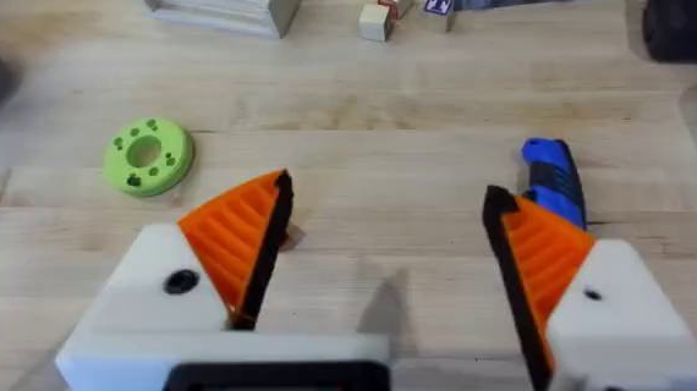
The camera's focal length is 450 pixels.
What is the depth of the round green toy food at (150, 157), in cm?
46.6
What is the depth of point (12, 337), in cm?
41.5
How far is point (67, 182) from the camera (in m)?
0.481
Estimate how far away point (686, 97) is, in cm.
47.1
